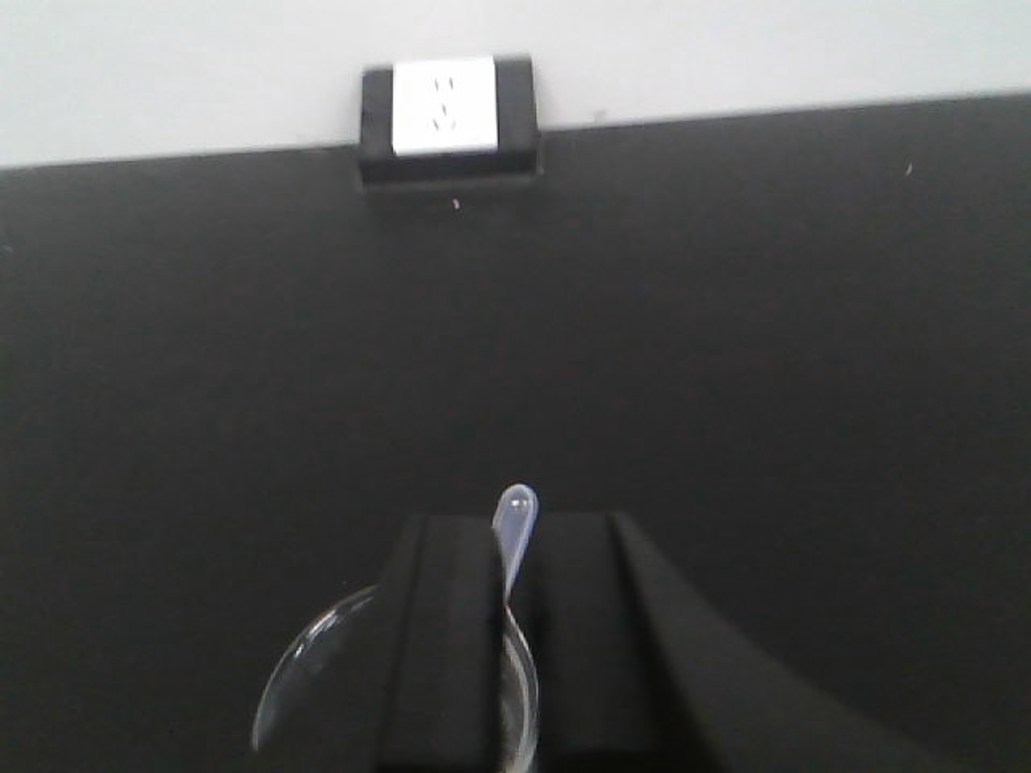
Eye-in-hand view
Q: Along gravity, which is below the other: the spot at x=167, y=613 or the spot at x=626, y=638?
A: the spot at x=167, y=613
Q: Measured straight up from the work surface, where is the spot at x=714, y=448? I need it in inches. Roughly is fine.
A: 0 inches
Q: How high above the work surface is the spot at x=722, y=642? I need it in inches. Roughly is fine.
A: 9 inches
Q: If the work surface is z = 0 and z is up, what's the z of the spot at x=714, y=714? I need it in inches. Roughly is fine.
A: 9 inches
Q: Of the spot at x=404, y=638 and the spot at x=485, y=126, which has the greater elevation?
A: the spot at x=404, y=638
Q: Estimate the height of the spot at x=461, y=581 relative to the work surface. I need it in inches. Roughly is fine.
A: 9 inches
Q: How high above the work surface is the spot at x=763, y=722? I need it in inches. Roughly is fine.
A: 9 inches
